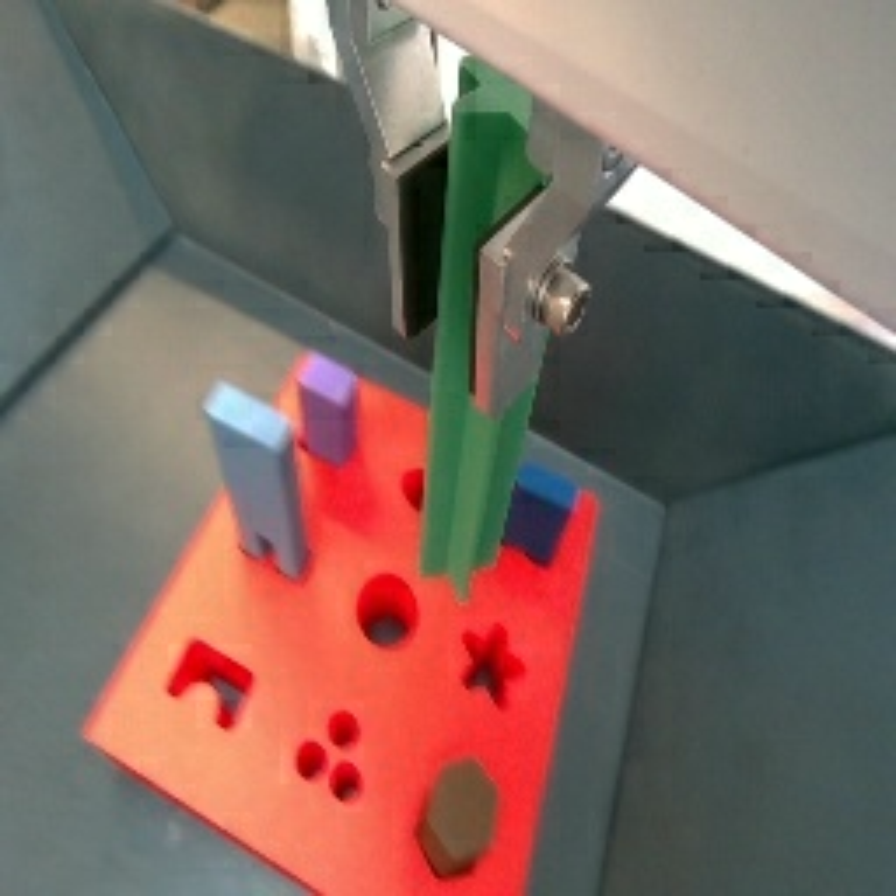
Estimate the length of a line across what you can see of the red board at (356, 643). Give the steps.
True span ≈ 23.1 cm
Endpoints: (184, 555), (552, 743)
Span in the image = √((552 - 184)² + (743 - 555)²) = 413 px
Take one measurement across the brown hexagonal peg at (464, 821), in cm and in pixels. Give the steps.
True span ≈ 2.8 cm
Endpoints: (429, 808), (491, 831)
Span in the image = √((491 - 429)² + (831 - 808)²) = 66 px
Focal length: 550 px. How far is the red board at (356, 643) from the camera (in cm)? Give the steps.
Depth = focal length · true span / span in the image = 550 · 23.1 / 413 = 30.8 cm
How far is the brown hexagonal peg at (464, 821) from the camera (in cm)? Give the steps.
Depth = focal length · true span / span in the image = 550 · 2.8 / 66 = 23.3 cm
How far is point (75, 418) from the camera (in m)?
0.422
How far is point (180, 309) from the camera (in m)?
0.485
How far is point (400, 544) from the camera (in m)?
0.349
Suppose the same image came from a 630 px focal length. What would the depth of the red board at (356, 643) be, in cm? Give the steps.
Depth = focal length · true span / span in the image = 630 · 23.1 / 413 = 35.2 cm
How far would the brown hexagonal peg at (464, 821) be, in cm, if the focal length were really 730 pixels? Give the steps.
Depth = focal length · true span / span in the image = 730 · 2.8 / 66 = 31.0 cm
